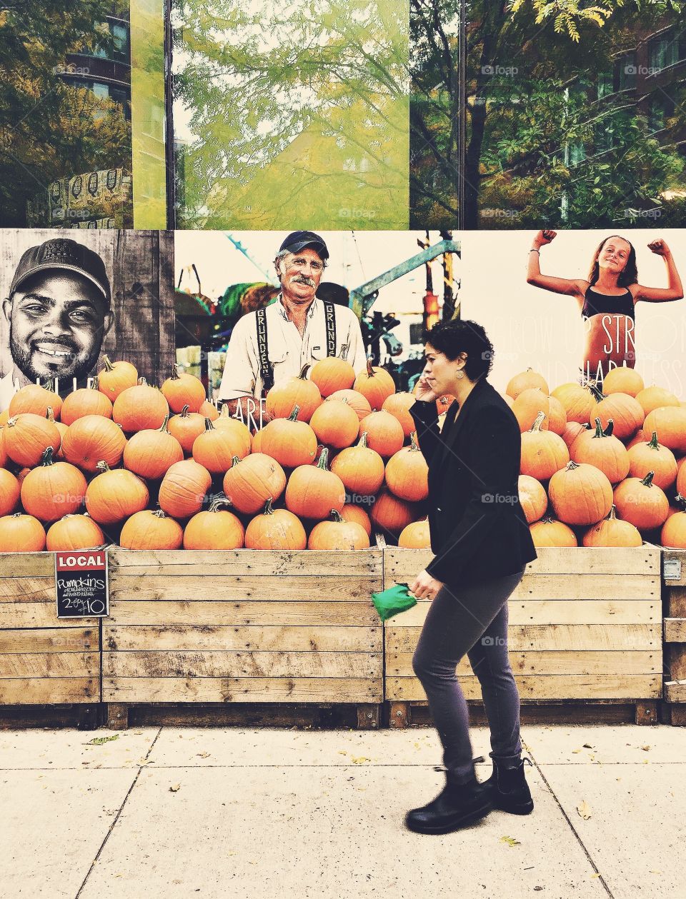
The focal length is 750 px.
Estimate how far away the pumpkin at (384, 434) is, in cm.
467.2
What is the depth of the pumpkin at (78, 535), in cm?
422.7
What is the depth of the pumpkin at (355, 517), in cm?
448.8
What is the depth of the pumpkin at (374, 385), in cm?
519.9
